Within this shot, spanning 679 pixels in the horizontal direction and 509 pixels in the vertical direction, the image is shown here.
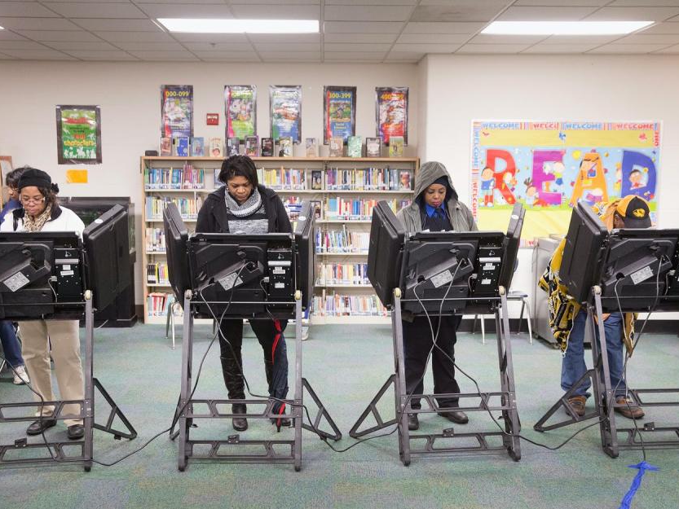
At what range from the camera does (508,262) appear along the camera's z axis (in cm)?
320

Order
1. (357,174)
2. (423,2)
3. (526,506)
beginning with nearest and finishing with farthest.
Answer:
(526,506) → (423,2) → (357,174)

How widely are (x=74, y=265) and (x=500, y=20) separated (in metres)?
3.75

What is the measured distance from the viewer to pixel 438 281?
10.3 feet

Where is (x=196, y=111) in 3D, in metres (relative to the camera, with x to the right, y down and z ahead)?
(-1.56, -1.56, 6.89)

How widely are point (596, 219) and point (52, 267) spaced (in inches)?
106

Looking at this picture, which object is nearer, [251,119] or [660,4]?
[660,4]

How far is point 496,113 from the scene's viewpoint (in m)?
6.31

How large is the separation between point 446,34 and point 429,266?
3.04 meters

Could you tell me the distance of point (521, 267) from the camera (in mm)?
6467

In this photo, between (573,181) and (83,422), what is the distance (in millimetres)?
5016

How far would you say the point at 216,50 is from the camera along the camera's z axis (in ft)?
20.3

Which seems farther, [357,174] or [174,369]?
[357,174]

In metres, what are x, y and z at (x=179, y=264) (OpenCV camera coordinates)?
(-0.77, 0.05, 3.05)

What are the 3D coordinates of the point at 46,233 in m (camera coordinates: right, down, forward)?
(-1.38, -0.10, 2.95)

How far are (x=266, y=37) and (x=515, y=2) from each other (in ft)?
7.35

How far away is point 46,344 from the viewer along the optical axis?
3.54 metres

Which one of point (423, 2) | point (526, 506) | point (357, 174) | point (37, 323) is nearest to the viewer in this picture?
point (526, 506)

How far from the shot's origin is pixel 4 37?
222 inches

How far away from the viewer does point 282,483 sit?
3.03 metres

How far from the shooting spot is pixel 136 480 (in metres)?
3.06

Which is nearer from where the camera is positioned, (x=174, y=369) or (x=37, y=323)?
(x=37, y=323)

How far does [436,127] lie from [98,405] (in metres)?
4.06
